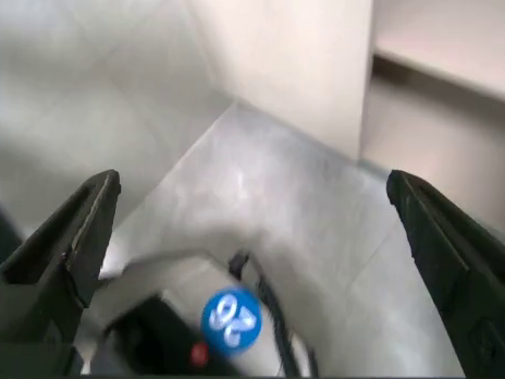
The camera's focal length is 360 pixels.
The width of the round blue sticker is 0.100 metres.
